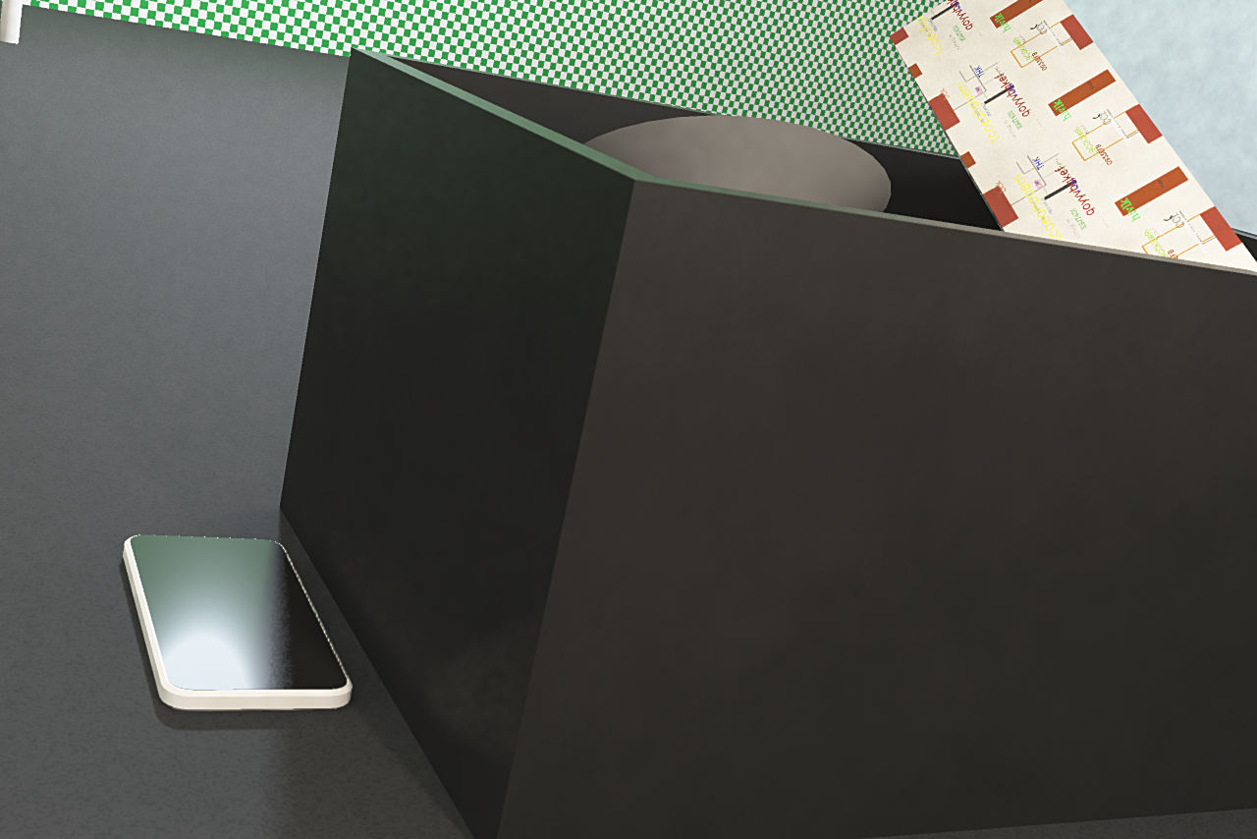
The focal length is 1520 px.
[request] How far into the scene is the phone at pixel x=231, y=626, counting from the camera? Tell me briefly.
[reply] It's 584 mm away.
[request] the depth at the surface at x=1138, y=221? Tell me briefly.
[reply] 585 mm.
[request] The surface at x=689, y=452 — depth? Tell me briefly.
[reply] 459 mm from the camera.
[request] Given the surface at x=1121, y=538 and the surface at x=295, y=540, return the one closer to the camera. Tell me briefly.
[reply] The surface at x=1121, y=538, it seems.
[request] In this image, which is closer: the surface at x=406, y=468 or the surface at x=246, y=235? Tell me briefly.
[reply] Looks like the surface at x=406, y=468.
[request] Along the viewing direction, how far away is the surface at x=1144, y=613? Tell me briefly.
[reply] The depth is 569 mm.
